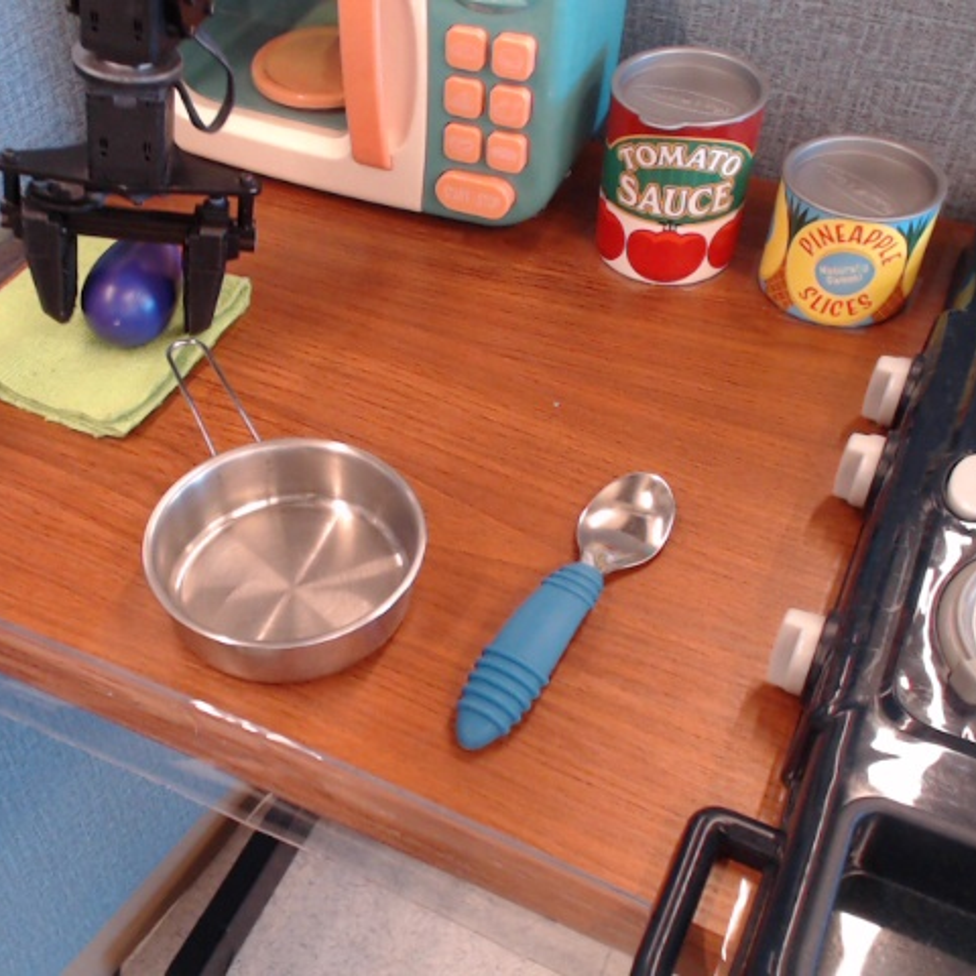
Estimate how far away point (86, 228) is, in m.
0.494
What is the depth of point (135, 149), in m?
0.467
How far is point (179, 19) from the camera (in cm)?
44.0
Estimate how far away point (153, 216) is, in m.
0.494
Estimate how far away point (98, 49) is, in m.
0.444
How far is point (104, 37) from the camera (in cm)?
44.1
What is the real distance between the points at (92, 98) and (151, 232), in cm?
6.1
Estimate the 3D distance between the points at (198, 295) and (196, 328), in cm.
1.7
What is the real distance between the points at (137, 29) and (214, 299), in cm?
11.2
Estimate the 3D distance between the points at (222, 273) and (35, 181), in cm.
8.1
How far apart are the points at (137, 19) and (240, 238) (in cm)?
9.6
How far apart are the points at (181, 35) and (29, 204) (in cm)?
9.1
